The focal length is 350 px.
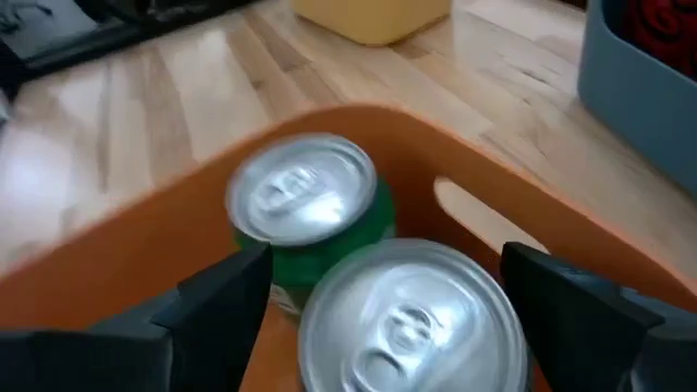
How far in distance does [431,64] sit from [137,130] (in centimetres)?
36.6

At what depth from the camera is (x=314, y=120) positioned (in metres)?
0.167

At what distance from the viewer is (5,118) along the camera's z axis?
51.4cm

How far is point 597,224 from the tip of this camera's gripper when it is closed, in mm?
67

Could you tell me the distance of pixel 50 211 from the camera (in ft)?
1.173

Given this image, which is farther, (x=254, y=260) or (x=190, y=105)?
(x=190, y=105)

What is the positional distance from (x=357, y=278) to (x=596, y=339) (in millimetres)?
54

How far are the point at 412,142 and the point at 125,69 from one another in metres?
0.599

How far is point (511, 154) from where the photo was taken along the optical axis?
0.302m

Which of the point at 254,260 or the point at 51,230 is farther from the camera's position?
the point at 51,230

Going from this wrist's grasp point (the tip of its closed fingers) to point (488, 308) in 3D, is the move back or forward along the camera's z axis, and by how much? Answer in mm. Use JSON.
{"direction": "back", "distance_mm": 24}

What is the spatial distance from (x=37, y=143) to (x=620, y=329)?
2.024ft

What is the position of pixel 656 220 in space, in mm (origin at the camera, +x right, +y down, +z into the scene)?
(208, 15, 240)

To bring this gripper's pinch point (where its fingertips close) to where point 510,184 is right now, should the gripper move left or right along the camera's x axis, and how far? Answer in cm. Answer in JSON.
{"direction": "right", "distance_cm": 4.9}

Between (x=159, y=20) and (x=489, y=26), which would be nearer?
(x=489, y=26)

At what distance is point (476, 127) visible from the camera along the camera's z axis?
1.082 ft

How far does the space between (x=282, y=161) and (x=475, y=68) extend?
0.329 meters

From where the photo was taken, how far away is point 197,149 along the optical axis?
38.4cm

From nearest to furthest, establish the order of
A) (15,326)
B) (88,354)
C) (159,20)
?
(88,354) < (15,326) < (159,20)

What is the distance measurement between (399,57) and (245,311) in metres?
0.412

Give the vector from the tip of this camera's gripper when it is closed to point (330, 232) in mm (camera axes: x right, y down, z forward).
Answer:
(-18, -7, 6)

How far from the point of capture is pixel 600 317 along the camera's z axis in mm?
69

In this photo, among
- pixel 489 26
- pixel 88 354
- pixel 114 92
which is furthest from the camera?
pixel 114 92

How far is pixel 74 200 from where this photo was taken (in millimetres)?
363

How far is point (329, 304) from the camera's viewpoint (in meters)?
0.093

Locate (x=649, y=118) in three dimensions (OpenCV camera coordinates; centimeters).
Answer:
(21.3, -5.8, 25.1)

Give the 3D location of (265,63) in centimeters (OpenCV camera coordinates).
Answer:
(-12.3, -18.8, 48.9)
